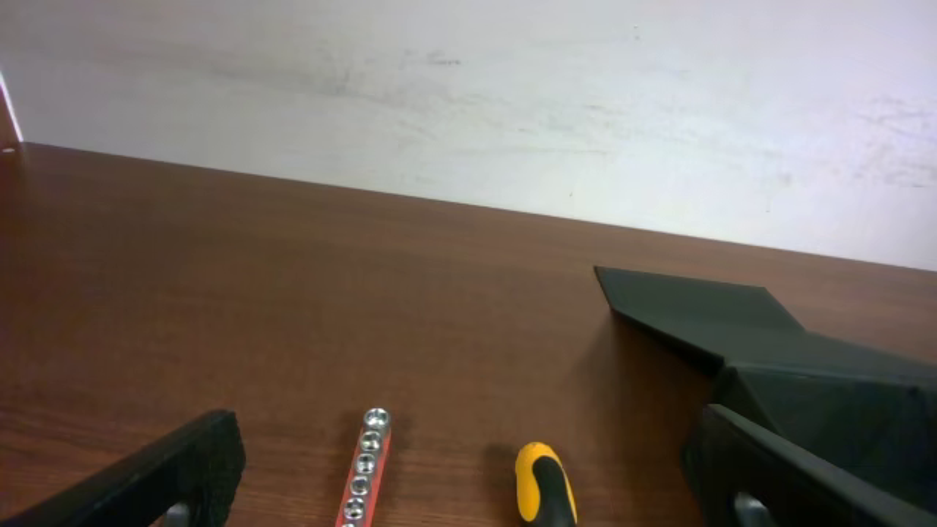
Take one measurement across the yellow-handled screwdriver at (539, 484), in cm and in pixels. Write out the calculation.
Real size ≈ 2.8 cm
Opposite edges: (516, 486), (569, 483)
Size in the image = √((569 − 516)² + (486 − 483)²) = 53 px
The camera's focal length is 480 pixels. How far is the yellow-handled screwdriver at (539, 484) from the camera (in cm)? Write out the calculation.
Distance from the camera = focal length × real size / size in the image = 480 × 2.8 / 53 = 25.4 cm
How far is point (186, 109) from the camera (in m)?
0.568
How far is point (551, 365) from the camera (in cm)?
37.7
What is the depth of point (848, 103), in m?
0.563
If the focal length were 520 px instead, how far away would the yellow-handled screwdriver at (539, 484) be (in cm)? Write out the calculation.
Distance from the camera = focal length × real size / size in the image = 520 × 2.8 / 53 = 27.5 cm
